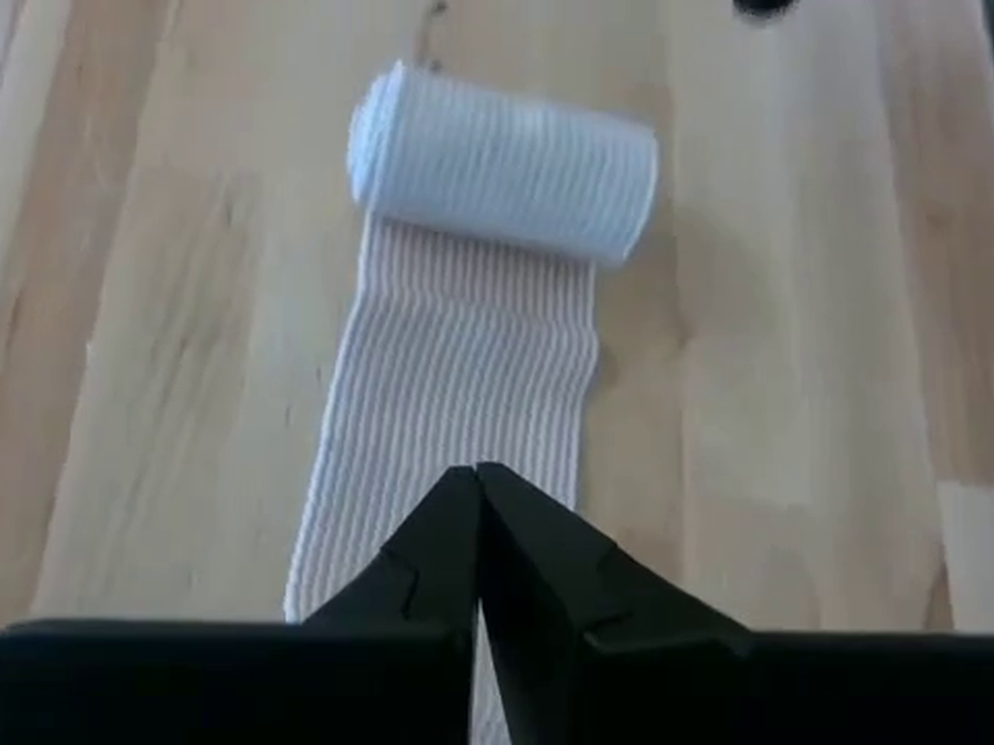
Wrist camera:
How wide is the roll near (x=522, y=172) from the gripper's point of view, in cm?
Around 4.1 cm, I'd say.
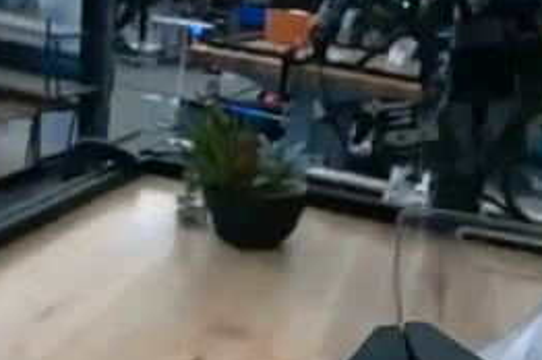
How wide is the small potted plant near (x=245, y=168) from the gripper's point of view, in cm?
Around 9.2 cm, I'd say.
